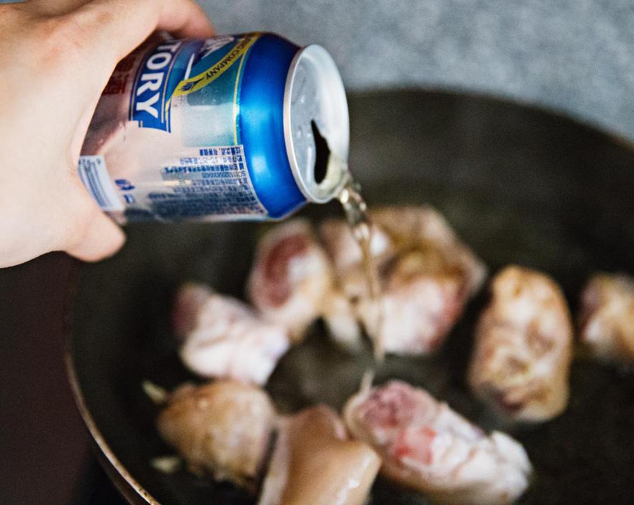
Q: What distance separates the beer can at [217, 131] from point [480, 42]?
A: approximately 7.7 in
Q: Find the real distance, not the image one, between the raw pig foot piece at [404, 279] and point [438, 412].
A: approximately 2.7 in
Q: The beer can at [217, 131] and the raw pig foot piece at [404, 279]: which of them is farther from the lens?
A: the raw pig foot piece
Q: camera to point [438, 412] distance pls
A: approximately 15.5 in
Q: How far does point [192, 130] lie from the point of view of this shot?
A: approximately 12.9 in
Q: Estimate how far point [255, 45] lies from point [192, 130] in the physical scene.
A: approximately 1.4 in
